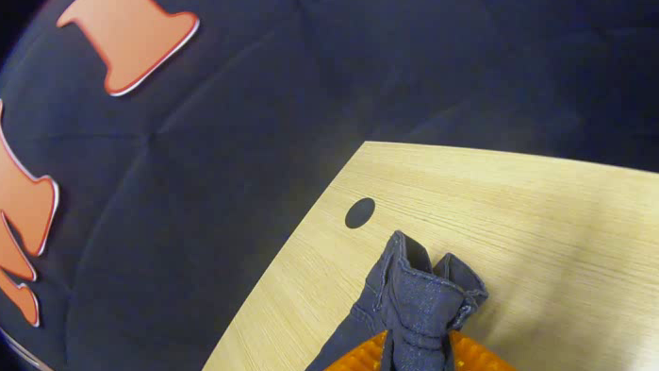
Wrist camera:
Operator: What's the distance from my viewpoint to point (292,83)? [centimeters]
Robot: ~47.9 cm
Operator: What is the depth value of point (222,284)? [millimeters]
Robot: ~509 mm
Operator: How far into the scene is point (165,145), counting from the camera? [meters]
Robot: ~0.413 m
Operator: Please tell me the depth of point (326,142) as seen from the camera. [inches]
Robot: ~21.3 in
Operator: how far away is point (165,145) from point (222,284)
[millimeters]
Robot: ~287 mm
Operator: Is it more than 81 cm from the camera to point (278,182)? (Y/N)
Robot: N
